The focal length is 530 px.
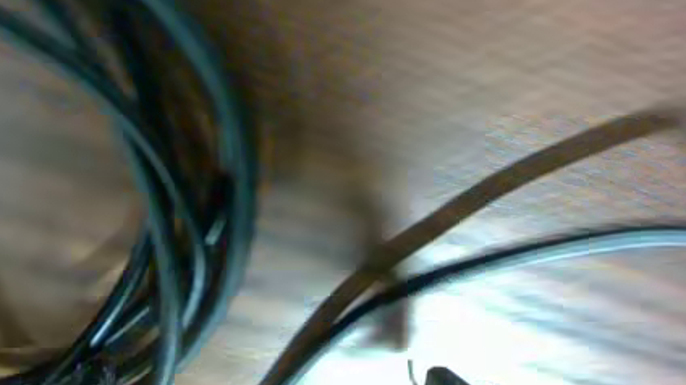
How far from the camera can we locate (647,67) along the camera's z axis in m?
0.091

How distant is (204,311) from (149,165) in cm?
2.9

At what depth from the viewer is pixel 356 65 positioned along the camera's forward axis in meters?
0.083

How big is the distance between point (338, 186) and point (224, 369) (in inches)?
1.68

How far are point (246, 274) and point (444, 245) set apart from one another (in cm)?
3.6

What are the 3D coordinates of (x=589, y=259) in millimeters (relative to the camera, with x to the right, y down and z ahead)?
(45, 12, 103)

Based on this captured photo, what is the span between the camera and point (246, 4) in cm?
7.7

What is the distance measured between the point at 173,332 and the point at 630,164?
8.5 cm

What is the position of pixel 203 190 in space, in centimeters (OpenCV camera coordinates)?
(-2.4, 0.0, 8.7)

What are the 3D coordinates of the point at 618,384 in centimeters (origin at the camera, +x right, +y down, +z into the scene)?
(5.6, 3.9, 11.5)

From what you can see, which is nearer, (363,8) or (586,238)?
(363,8)

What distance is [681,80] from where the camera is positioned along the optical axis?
0.305 feet

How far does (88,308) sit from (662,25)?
4.21 inches

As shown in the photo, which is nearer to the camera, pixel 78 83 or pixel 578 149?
pixel 78 83

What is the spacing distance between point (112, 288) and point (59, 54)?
0.135 feet

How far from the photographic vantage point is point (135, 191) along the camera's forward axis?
0.276 feet

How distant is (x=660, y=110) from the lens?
9.4 cm

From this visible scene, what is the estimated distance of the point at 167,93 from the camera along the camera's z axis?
80 mm

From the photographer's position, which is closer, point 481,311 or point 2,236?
point 2,236

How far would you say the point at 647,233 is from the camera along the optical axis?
103mm

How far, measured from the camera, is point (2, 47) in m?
0.073
